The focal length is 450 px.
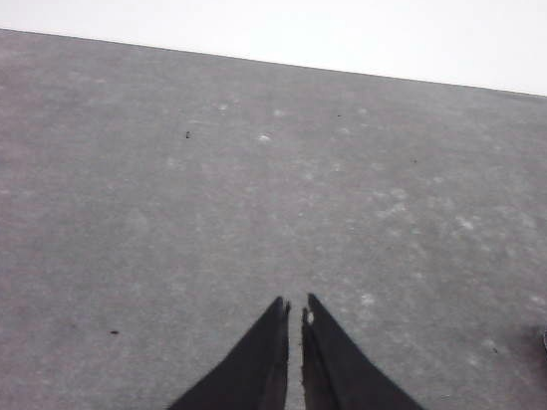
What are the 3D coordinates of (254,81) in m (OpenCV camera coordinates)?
(-0.026, -0.172, 0.627)

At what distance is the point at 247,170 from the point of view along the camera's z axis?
1.373ft

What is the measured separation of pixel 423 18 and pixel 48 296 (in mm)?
641

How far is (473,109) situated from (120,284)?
0.562 meters

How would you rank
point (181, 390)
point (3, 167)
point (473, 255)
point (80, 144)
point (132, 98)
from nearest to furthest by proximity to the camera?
point (181, 390) < point (473, 255) < point (3, 167) < point (80, 144) < point (132, 98)

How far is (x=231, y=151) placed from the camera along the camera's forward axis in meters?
0.445

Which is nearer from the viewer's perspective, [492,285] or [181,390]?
[181,390]

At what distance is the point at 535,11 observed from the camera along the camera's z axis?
2.213ft

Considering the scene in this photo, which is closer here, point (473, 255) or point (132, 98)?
point (473, 255)

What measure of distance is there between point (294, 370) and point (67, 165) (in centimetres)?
26.3

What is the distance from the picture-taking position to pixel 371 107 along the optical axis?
0.600 metres

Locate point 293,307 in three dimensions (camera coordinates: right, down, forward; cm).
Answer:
(1.3, 6.4, 28.3)

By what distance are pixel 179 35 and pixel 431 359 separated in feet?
1.961

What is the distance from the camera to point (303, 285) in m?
0.301

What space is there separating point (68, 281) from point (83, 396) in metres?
0.083

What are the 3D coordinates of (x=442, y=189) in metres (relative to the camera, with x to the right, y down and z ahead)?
(0.165, -0.015, 0.434)

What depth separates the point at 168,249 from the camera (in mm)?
316

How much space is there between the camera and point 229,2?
26.22 inches

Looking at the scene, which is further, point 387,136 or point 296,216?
point 387,136

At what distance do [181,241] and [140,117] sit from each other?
0.211 m

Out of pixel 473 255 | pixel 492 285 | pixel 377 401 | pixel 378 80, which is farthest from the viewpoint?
pixel 378 80

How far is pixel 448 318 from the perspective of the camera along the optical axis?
0.291m

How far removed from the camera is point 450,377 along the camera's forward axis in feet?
0.827
